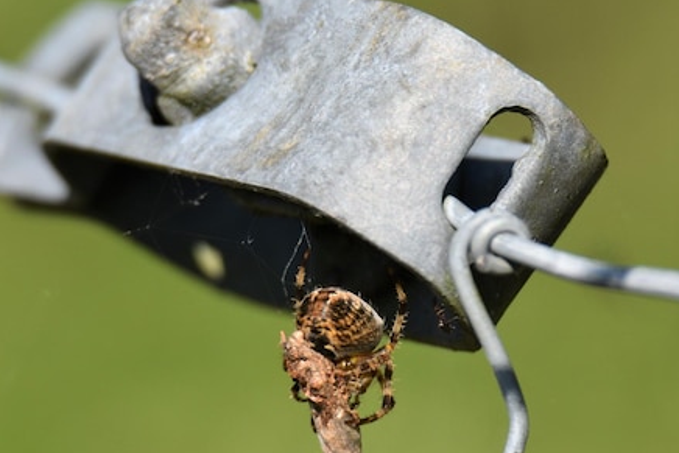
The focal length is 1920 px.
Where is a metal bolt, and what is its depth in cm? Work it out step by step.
Pixel: (189, 49)
Edge pixels: (131, 3), (239, 87)
Size in the image = sqrt((239 - 131)^2 + (87 - 3)^2) = 137 px
Physical size: about 1.7 cm
Distance = focal length * physical size / size in the image = 1920 * 1.7 / 137 = 23.8 cm
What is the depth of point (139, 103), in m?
0.250
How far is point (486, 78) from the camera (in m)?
0.213
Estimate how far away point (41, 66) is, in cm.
29.4
